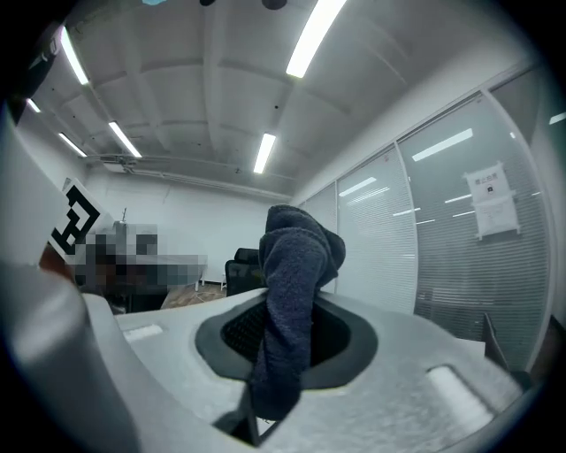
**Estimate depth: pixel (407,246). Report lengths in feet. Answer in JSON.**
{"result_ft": 3}

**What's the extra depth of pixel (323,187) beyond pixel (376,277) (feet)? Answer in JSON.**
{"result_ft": 4}

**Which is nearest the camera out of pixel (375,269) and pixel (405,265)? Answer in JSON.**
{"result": "pixel (405,265)"}

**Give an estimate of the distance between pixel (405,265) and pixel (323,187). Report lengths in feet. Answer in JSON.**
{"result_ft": 6}

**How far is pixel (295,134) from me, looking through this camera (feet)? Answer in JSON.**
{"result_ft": 9}

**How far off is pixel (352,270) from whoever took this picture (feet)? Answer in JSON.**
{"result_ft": 5}

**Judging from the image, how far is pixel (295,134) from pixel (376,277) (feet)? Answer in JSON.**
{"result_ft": 10}

